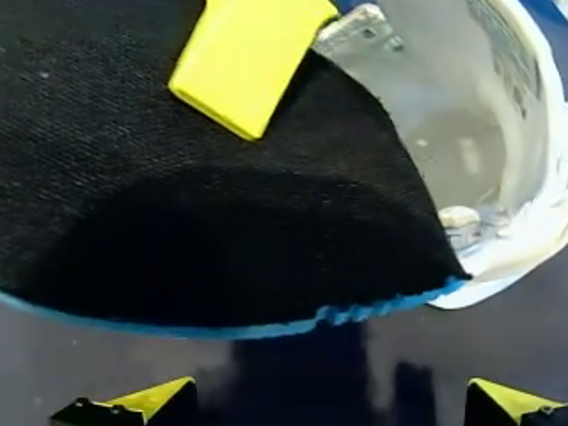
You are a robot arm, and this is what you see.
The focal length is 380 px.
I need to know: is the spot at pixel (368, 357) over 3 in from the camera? Yep.
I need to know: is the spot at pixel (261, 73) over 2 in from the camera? Yep.
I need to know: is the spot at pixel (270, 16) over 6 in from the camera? Nope.
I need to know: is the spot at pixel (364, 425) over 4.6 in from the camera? Yep.
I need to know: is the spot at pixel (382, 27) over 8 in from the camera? Nope.
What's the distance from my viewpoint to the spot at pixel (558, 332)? 7.0 in.
